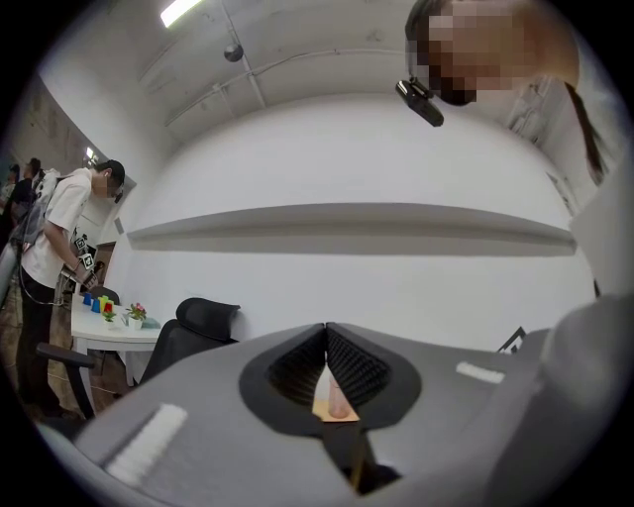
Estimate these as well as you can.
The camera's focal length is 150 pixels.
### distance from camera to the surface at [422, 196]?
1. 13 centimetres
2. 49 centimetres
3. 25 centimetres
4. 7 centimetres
2.

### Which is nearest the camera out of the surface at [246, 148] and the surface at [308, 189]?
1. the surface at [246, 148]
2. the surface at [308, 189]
2.

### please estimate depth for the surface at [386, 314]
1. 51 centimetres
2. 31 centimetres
1.

